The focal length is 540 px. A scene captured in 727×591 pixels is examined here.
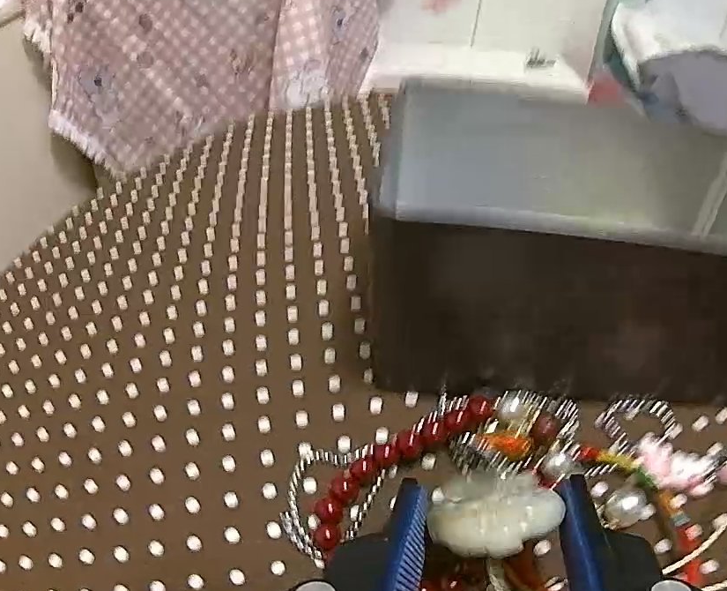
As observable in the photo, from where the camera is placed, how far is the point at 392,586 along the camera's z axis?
0.08m

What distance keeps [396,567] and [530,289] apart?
83 millimetres

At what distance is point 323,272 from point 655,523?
0.493 ft

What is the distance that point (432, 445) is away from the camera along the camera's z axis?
6.01 inches

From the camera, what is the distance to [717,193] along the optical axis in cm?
18.7

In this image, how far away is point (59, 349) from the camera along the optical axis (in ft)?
0.62

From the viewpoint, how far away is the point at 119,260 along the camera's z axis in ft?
0.75

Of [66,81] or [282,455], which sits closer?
[282,455]

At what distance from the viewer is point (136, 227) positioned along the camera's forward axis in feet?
0.81

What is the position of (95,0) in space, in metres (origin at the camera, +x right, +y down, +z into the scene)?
(-0.476, -0.492, 0.739)

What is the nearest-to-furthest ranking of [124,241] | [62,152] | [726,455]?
[726,455], [124,241], [62,152]

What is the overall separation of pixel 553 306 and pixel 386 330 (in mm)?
47

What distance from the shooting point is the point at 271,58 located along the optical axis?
2.636ft

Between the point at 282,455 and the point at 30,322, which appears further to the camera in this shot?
the point at 30,322

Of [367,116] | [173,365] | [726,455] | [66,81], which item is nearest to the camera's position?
[726,455]

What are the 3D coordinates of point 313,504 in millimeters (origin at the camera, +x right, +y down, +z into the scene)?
(-16, 57, 144)

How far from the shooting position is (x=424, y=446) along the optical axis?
15.2 centimetres

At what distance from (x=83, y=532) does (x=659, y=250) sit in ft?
0.59

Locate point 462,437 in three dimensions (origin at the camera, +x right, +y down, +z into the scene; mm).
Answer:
(27, 40, 149)

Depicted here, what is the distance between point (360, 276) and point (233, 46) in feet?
2.39

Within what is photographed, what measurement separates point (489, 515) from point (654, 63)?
1391mm

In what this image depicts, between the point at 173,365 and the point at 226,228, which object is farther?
the point at 226,228

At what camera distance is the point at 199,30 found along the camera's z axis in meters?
0.78
